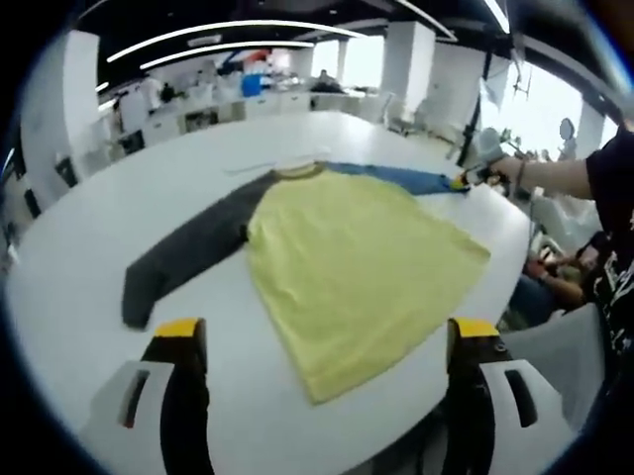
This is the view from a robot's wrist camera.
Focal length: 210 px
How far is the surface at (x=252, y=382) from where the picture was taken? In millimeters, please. 158 mm.
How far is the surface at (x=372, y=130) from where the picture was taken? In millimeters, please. 842 mm.
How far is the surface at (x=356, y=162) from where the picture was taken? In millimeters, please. 535 mm.
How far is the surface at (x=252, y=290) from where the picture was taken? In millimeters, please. 239 mm.
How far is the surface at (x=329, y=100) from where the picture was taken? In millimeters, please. 2743 mm.
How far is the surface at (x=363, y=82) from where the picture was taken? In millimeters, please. 4229 mm.
